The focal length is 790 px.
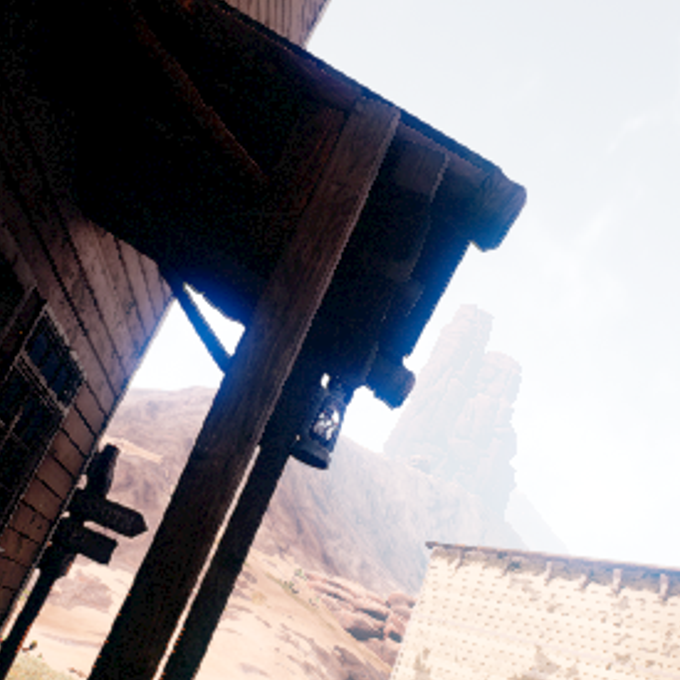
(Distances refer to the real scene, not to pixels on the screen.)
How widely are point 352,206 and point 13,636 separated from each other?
6791 millimetres

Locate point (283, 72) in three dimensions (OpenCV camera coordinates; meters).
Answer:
(-0.21, -0.91, 2.74)

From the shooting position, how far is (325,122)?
8.80ft

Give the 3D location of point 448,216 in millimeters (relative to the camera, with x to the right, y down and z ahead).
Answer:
(378, -438, 2907)

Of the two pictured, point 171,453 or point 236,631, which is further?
point 171,453

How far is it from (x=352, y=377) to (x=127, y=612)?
7.70ft

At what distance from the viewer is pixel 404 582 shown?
71289mm

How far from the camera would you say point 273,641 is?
1332 inches

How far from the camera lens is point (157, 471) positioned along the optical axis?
49.2 metres

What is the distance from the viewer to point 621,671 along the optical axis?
17322mm

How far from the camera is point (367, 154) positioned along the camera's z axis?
104 inches

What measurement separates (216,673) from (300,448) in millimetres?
26385

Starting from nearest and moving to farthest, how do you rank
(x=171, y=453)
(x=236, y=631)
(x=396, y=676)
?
1. (x=396, y=676)
2. (x=236, y=631)
3. (x=171, y=453)

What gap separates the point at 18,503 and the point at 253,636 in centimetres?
2999

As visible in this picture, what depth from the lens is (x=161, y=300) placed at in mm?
7669

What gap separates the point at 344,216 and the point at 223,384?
0.68 meters

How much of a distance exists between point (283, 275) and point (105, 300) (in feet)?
13.1

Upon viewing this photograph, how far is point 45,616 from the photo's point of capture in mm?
29196

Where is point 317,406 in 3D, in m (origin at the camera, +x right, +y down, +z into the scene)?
(-0.13, 0.36, 4.11)

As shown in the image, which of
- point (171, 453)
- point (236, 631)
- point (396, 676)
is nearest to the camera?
point (396, 676)

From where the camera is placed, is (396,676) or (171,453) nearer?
(396,676)

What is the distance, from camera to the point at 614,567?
61.1 feet
